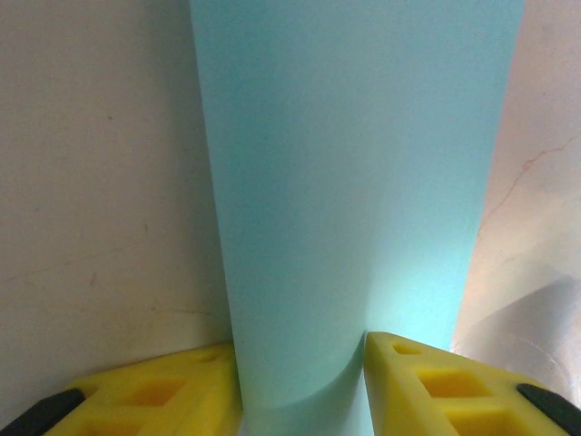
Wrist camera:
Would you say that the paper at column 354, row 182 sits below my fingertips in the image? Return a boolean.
False
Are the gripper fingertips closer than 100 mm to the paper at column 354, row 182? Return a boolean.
True
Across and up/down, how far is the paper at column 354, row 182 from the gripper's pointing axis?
13 mm right, 44 mm up
